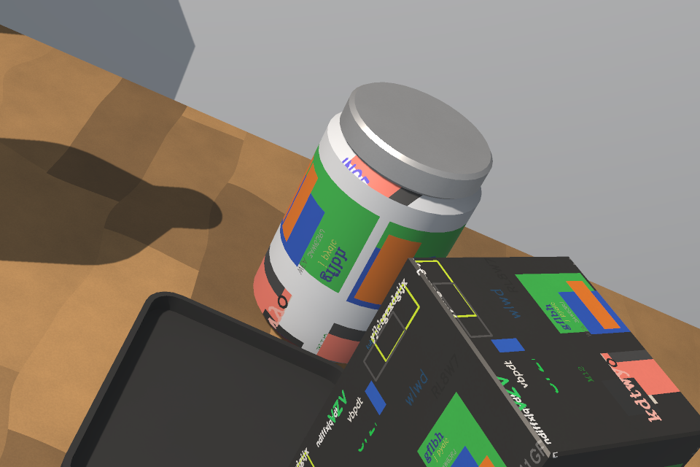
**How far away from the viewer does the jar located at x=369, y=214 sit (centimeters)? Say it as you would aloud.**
Fifty-three centimetres.

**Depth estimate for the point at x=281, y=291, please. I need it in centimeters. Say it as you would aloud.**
Fifty-seven centimetres.

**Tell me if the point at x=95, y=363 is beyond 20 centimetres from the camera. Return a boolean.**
True

